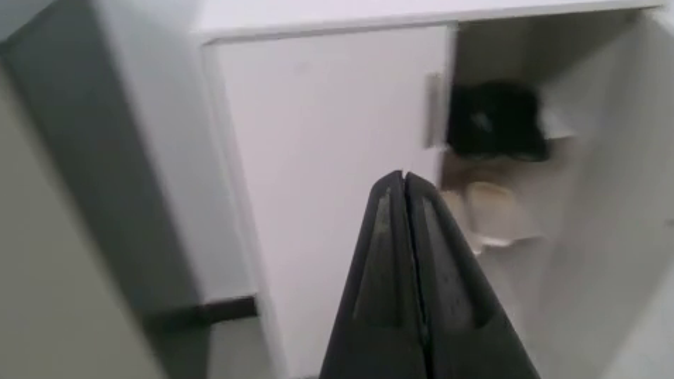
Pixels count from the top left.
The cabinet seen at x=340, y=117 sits 47.8 centimeters from the camera.
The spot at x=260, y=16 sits 42.9 centimeters from the camera.
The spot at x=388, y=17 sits 42.4 centimeters from the camera.
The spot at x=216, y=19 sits 42.9 centimeters from the camera.
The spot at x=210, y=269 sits 95.2 centimeters from the camera.
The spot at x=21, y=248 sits 53.3 centimeters from the camera.
